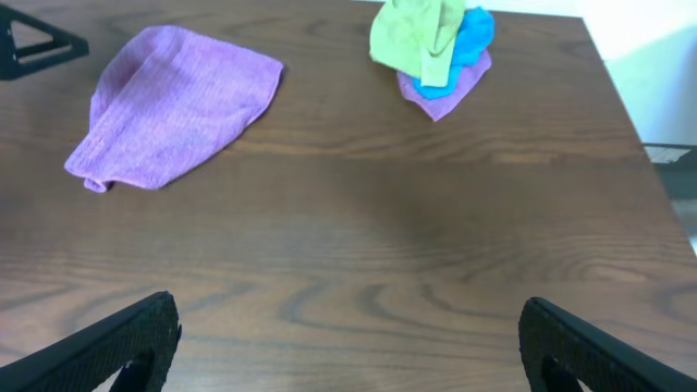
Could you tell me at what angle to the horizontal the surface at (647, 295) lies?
0 degrees.
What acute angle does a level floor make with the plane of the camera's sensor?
26 degrees.
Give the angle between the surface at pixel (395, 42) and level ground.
68 degrees.
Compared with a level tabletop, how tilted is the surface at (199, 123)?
5 degrees.
